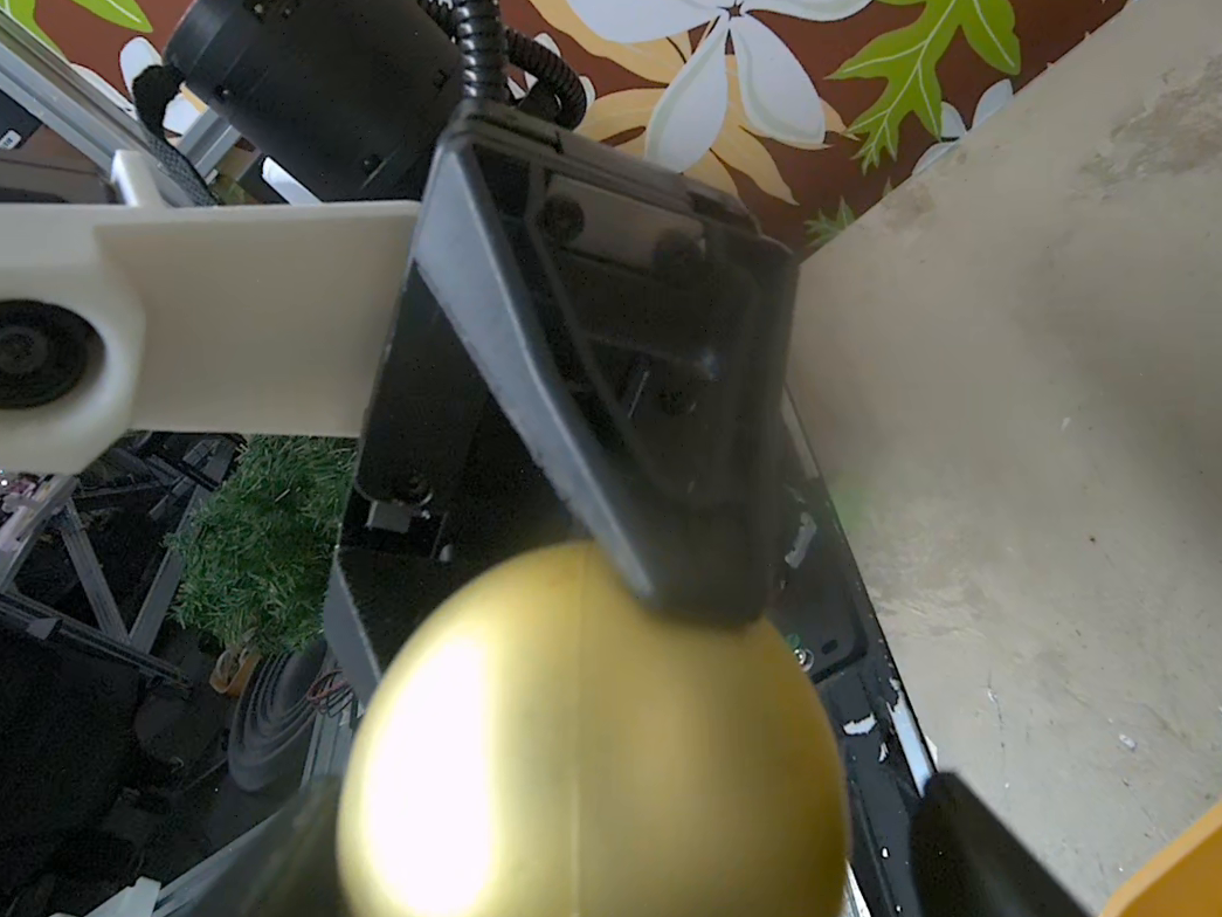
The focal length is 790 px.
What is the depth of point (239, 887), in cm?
7.6
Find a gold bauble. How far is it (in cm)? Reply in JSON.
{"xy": [598, 819], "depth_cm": 7.6}
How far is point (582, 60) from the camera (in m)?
0.638
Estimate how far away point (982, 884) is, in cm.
7.5
